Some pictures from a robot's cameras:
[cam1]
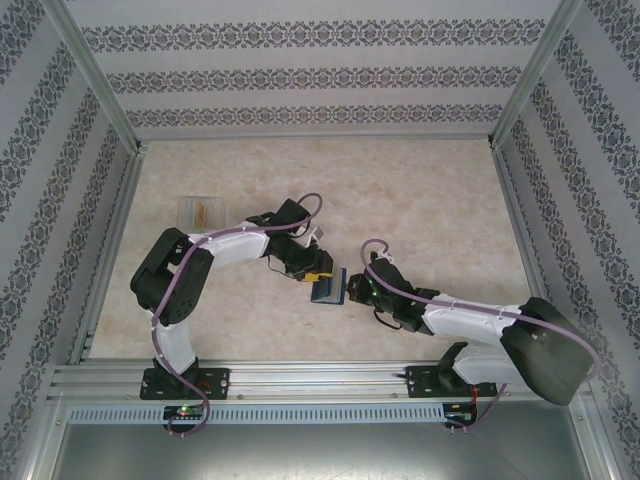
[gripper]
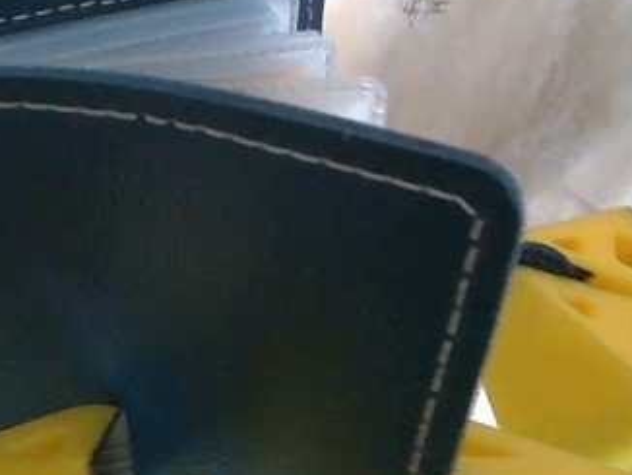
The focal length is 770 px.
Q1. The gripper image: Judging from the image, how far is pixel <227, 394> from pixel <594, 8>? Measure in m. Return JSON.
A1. {"answer_m": 0.188}

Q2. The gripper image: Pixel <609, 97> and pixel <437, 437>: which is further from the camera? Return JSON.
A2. {"answer": "pixel <609, 97>"}

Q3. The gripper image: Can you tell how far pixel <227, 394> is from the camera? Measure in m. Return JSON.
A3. {"answer_m": 0.074}

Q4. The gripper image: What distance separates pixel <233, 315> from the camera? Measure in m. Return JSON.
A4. {"answer_m": 0.069}

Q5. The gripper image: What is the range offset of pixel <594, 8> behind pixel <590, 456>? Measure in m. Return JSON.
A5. {"answer_m": 0.090}

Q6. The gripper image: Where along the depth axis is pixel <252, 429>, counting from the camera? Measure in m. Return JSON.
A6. {"answer_m": 0.074}

